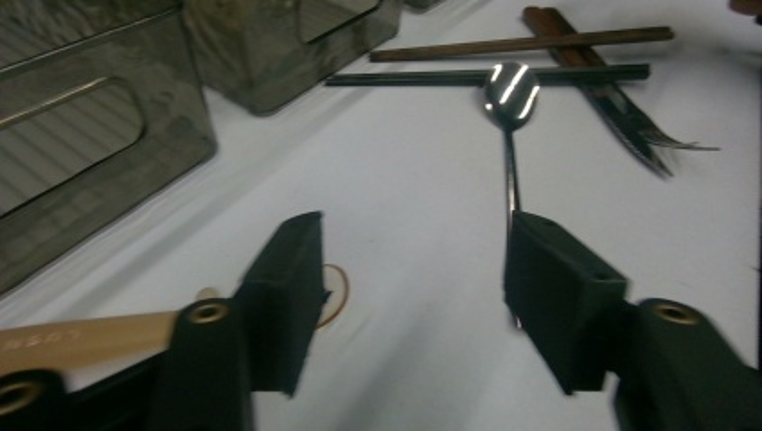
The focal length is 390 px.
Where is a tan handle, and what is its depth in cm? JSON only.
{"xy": [79, 334], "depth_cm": 13.4}
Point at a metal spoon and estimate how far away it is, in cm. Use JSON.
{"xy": [511, 92], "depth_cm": 24.8}
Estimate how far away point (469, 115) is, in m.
0.252
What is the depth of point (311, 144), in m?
0.222
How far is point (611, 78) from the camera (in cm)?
28.1
